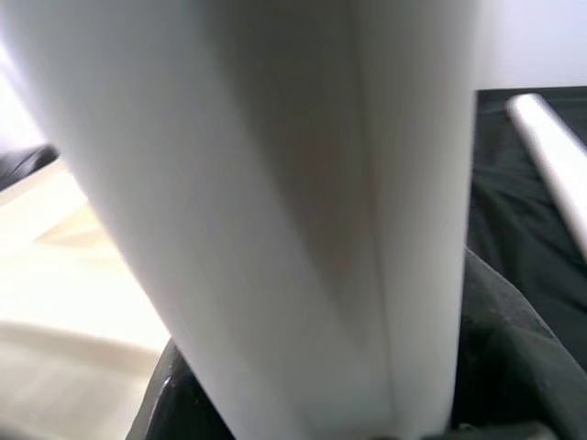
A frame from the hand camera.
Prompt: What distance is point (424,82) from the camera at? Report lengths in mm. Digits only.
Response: 44

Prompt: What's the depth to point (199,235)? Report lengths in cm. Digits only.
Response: 4.9

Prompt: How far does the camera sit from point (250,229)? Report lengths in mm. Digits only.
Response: 48

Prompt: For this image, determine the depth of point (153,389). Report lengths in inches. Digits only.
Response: 2.5

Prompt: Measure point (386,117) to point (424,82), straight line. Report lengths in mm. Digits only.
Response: 6

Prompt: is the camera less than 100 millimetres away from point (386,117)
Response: yes

